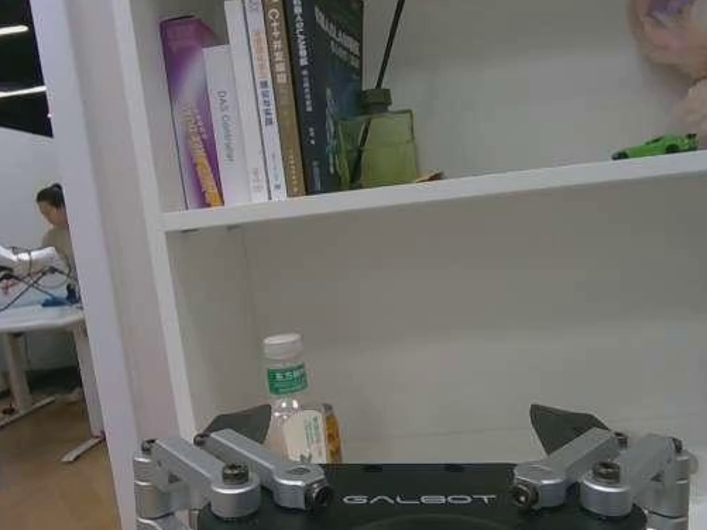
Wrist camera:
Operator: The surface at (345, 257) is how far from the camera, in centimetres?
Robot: ~78.3 centimetres
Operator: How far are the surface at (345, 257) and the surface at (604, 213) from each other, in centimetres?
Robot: ~35.6 centimetres
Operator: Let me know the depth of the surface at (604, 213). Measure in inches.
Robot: ~28.8 inches
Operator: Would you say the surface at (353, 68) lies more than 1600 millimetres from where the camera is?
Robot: No
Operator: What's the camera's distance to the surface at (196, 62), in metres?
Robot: ~0.601 metres
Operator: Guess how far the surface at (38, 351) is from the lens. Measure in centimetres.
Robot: ~443.5 centimetres
